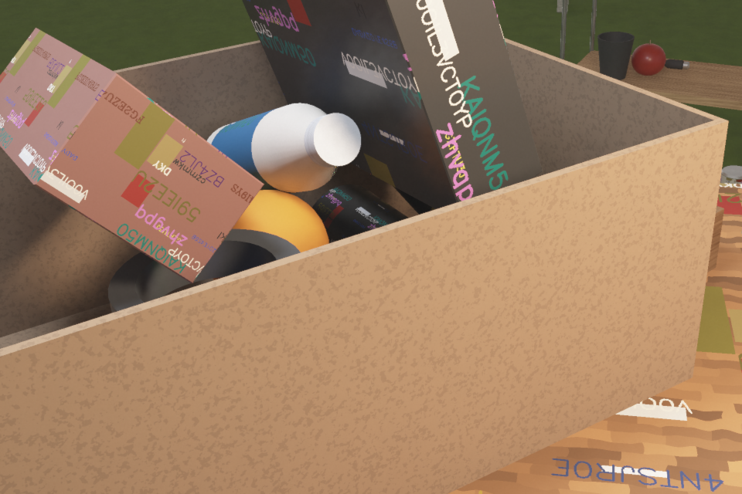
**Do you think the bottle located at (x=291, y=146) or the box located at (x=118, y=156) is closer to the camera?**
The box

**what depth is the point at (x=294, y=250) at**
About 0.536 m

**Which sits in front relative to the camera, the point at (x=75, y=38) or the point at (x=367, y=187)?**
The point at (x=367, y=187)

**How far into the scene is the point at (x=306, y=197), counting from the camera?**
About 0.762 m

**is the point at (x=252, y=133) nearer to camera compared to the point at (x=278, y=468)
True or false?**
False

